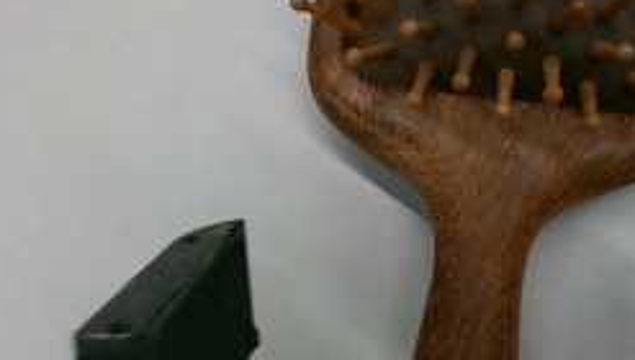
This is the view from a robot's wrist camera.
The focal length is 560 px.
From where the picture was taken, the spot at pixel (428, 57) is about 105 mm away.
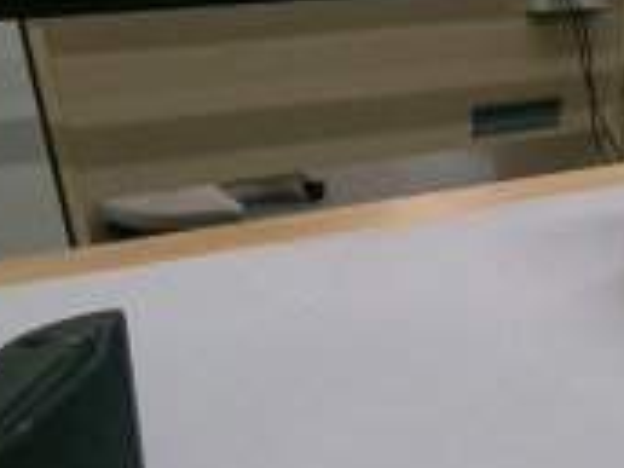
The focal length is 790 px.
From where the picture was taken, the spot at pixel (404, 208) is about 557 mm away.
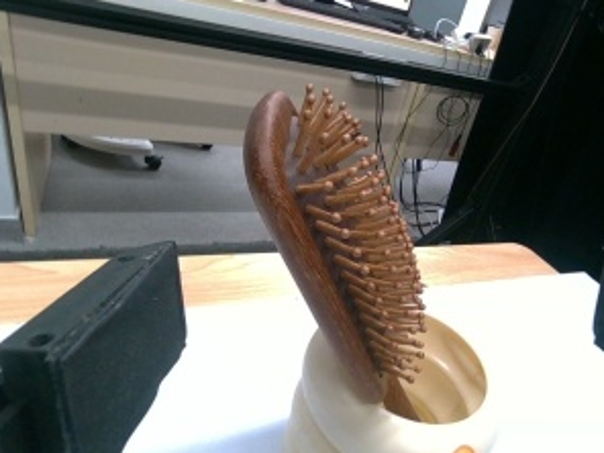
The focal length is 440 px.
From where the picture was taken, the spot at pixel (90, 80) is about 1208 mm away.
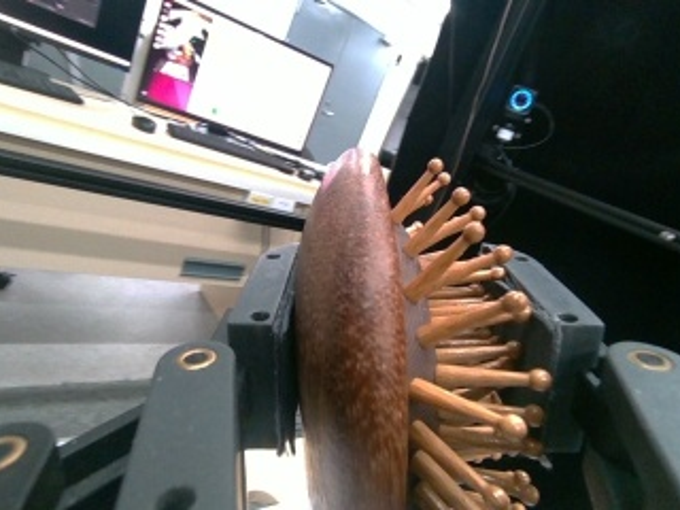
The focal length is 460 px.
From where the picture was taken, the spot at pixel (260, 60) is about 1585 mm away.
